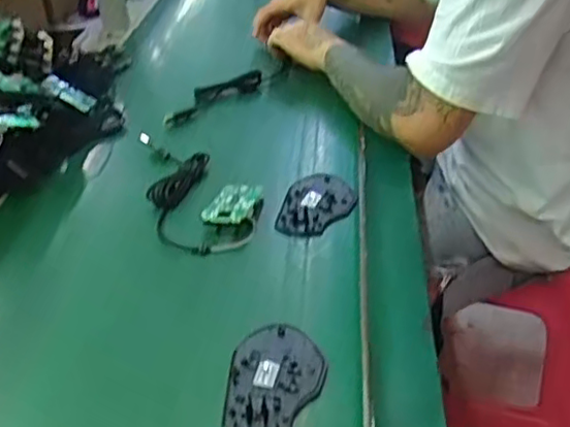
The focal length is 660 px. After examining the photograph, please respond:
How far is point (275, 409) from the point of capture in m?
0.493

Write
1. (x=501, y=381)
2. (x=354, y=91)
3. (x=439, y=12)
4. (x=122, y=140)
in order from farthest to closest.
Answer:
(x=501, y=381)
(x=122, y=140)
(x=354, y=91)
(x=439, y=12)

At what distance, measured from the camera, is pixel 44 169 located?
34.09 inches

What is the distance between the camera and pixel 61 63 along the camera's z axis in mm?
1040

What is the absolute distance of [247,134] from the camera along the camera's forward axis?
3.064 ft

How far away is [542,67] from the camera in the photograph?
30.35 inches

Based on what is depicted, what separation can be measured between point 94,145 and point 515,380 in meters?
1.110

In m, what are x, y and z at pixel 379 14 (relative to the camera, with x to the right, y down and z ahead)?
(0.184, -0.387, 1.277)

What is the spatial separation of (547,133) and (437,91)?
26.7cm

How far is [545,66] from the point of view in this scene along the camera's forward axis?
2.549 feet

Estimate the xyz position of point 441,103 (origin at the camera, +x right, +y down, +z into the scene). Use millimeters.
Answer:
(176, -124, 738)

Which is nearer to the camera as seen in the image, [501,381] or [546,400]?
[546,400]

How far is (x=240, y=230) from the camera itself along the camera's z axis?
2.268 ft

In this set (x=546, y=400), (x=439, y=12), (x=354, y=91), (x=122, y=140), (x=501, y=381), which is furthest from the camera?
(x=501, y=381)

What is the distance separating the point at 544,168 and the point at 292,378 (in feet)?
2.058

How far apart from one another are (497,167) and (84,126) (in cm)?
60.0

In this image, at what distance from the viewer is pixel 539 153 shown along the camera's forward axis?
0.947 m

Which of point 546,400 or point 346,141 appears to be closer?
point 346,141

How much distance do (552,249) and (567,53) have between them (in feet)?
0.915

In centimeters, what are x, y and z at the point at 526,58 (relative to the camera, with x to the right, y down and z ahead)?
(27.3, -17.6, 73.6)

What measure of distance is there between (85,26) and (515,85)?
96.6cm

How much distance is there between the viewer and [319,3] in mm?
1190

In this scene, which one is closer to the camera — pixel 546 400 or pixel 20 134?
pixel 20 134
